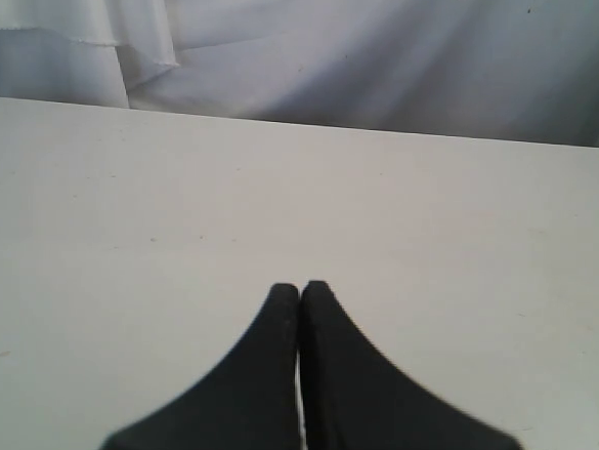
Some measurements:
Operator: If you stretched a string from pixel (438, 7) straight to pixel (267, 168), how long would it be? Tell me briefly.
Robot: They're about 0.382 meters apart.
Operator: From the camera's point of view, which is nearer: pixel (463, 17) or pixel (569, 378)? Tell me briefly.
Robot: Pixel (569, 378).
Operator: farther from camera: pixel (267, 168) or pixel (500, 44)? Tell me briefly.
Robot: It's pixel (500, 44).
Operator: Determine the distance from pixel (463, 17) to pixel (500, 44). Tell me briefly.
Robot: Somewhere around 0.074 meters.
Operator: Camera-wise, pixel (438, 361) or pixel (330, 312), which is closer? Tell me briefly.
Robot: Pixel (330, 312).
